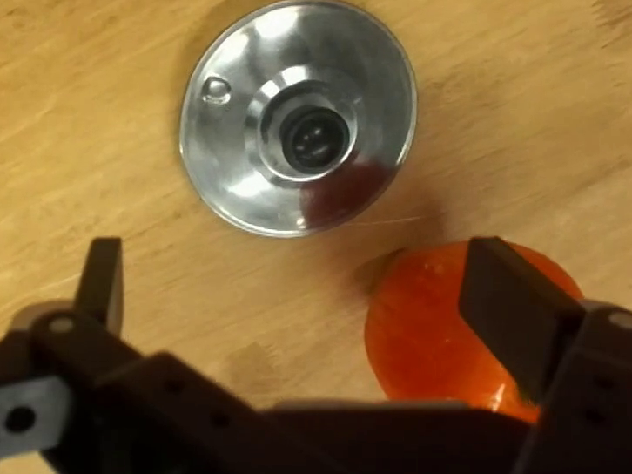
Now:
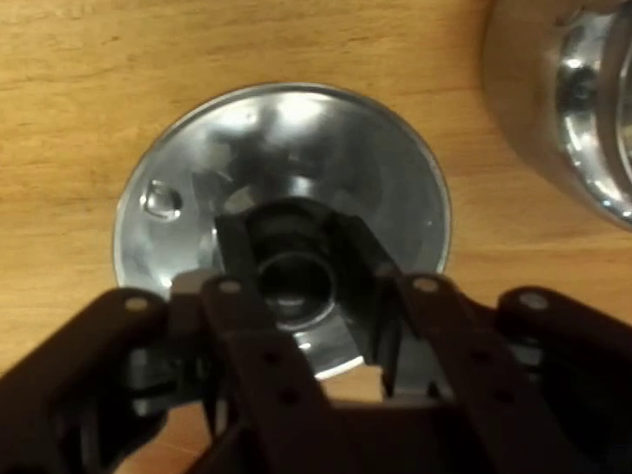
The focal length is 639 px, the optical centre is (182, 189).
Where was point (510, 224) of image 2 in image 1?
out of view
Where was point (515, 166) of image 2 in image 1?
out of view
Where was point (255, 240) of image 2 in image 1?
moved
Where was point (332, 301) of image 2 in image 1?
moved
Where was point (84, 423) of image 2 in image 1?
on the gripper
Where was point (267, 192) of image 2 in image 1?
moved
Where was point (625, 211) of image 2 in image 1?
out of view
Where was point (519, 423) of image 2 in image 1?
on the gripper
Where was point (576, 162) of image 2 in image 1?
out of view
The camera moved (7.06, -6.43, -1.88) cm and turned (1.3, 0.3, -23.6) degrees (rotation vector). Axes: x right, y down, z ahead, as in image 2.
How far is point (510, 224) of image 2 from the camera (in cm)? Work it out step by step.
In image 1: out of view, so can't triangulate
Estimated depth ≈ 24.4 cm
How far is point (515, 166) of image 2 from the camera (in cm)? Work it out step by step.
In image 1: out of view, so can't triangulate
Estimated depth ≈ 23.6 cm
